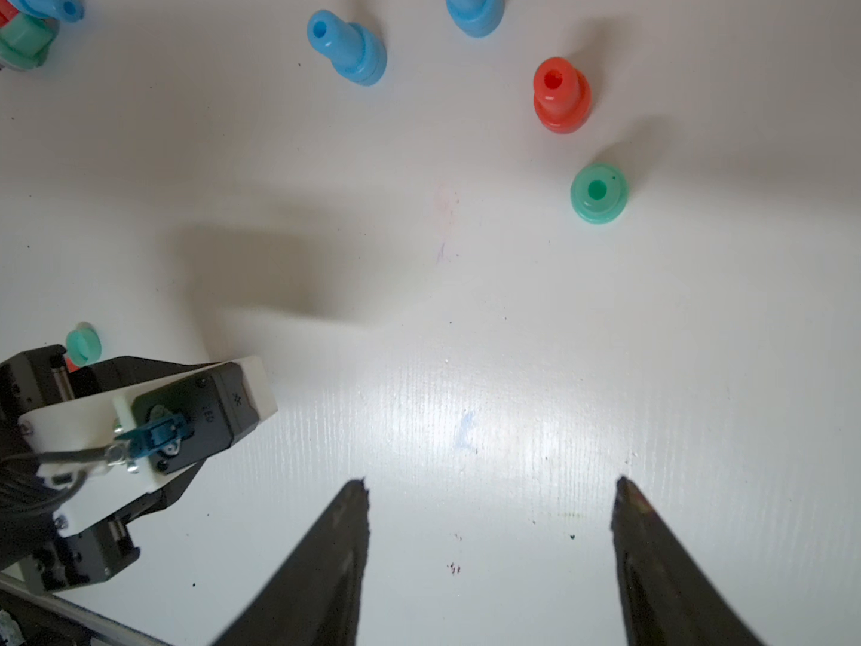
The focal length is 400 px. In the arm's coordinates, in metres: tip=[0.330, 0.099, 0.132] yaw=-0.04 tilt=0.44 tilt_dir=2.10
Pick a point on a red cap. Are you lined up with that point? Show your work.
Red cap: pixel (561, 89)
Where the gripper would land: (550, 359)
Gap right in the image ≈ 0.006 m
Gap up in the image ≈ 0.116 m
Image right, in the arm's axes = (cos(yaw), sin(yaw)) = (cos(-0.04), sin(-0.04)) = (0.999, -0.040)
Image up, in the arm's axes = (-sin(yaw), cos(yaw)) = (0.040, 0.999)
Move = gap right × image right + gap up × image up = 0.006 × (0.999, -0.040) + 0.116 × (0.040, 0.999) = (0.011, 0.116) m
Goal = tip + move = (0.330, 0.099) + (0.011, 0.116) = (0.341, 0.215) m
Length of the move = √(0.011² + 0.116²) = 0.117 m
Lined up (within 0.02 m)? 0.117 ≥ 0.02, so no
